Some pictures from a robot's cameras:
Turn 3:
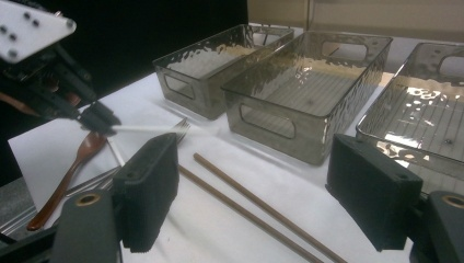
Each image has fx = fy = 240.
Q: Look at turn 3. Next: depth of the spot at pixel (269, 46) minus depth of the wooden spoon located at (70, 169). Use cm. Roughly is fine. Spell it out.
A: Ten centimetres.
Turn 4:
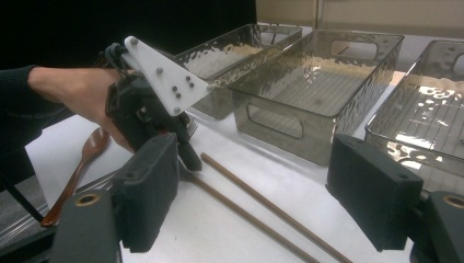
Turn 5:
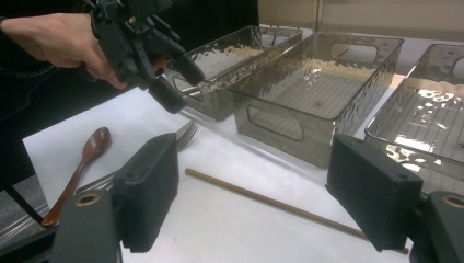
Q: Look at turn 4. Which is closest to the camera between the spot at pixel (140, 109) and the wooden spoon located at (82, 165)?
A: The spot at pixel (140, 109).
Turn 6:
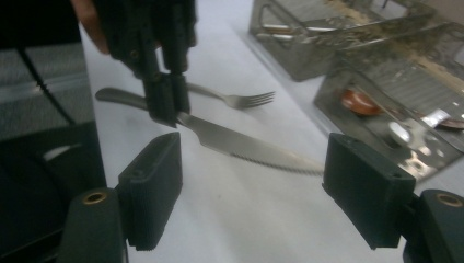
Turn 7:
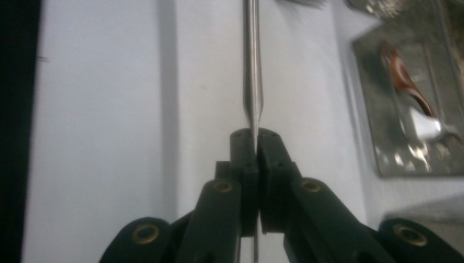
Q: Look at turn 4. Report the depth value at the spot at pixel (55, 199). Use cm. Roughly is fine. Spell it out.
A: Thirty-two centimetres.
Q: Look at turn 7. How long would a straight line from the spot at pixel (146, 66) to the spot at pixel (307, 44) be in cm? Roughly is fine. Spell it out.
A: Fifteen centimetres.
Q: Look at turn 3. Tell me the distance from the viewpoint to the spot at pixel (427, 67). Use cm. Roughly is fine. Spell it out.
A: Thirty-seven centimetres.
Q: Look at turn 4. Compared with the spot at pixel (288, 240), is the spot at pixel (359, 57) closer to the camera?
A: No.
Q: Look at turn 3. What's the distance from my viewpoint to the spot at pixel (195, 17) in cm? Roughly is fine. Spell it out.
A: Eighty-five centimetres.
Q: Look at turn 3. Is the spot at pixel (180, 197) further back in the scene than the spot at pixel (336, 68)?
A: No.
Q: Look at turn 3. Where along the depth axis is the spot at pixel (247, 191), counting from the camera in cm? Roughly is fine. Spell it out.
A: Twenty-eight centimetres.
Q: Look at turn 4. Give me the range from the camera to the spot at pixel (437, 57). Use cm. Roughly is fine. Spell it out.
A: Thirty-five centimetres.
